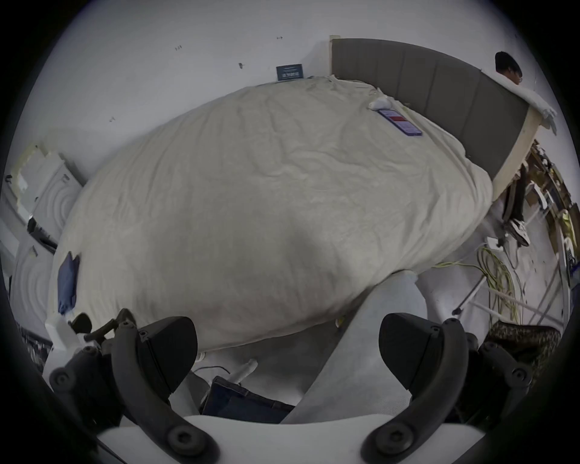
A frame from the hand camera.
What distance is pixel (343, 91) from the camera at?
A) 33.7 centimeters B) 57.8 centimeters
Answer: B)
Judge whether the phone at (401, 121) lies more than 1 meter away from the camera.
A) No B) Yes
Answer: A)
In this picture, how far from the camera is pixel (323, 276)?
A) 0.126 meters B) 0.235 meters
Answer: B)
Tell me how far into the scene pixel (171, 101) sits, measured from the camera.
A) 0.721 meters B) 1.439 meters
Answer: A)
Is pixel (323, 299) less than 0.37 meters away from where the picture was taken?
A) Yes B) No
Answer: A)
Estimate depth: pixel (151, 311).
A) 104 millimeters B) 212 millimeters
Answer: B)
